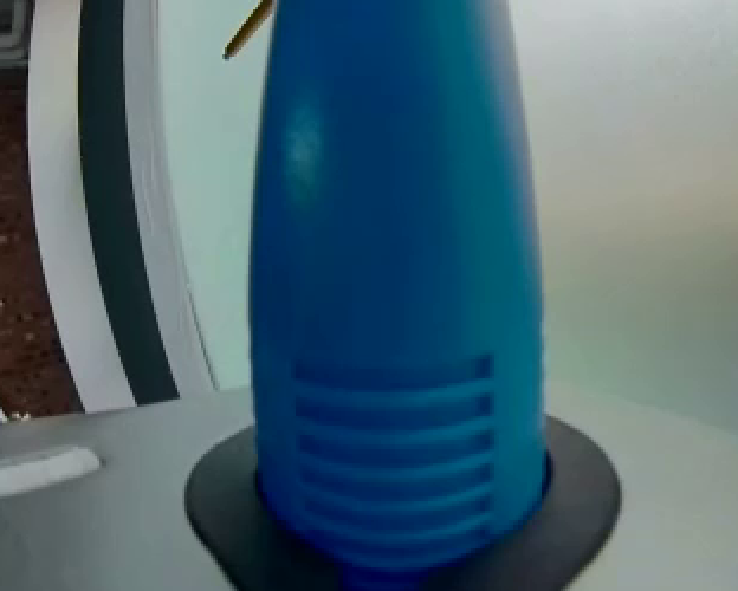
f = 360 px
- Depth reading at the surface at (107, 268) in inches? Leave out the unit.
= 18.3
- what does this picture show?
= it's a close-up of a tapered blue piece with ridges, set in a dark collar against pale surfaces.
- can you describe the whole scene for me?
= a smooth blue object with horizontal ridges near its lower end fills the middle of the view, sitting in a dark collar. behind it are pale, plain surfaces, with a white and dark striped edge and a reddish-brown area on the left. a thin brownish stick with a dark tip pokes in near the top, and part of a white object shows at the lower left.
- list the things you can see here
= ribbed blue piece, dark collar, thin brownish stick, white object, pale surfaces, striped edge
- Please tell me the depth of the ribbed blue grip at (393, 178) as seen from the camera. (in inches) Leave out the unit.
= 1.5
